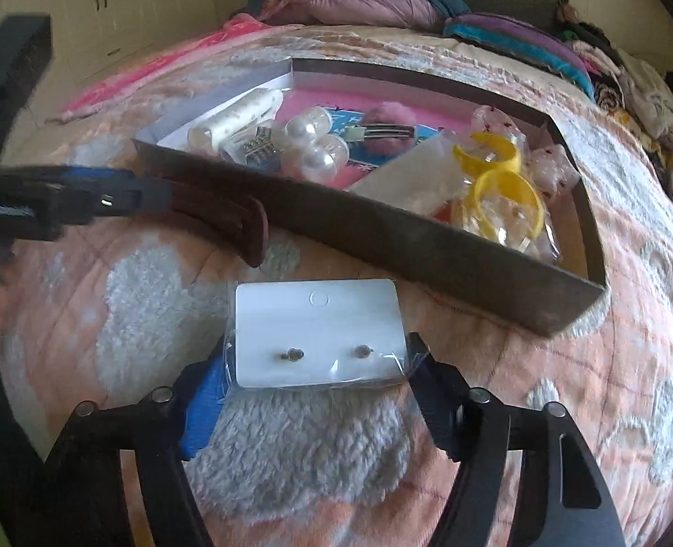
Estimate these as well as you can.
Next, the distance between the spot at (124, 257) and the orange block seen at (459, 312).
no orange block in view

